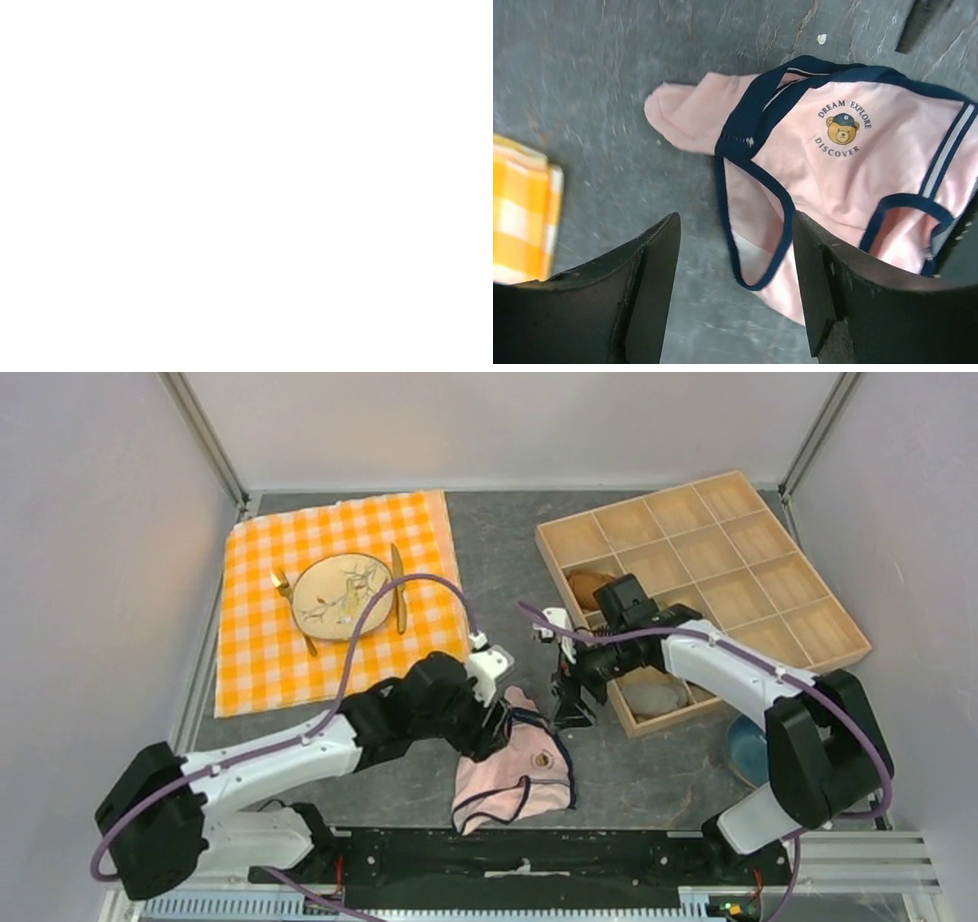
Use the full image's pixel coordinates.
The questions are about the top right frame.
Q1. Is the arm lined up on the underwear at [872, 178], give or take 40 millimeters?
A1. no

Q2. Is the checked cloth at [519, 205] positioned to the left or right of the gripper in this frame? Use a full sentence.
A2. Relative to my fingers, the checked cloth at [519, 205] is on my left.

Q3. How far to go forward till I'm level with the checked cloth at [519, 205]? Use a full sentence.
A3. The approach depth from the fingertips to the checked cloth at [519, 205] is about 43 millimeters.

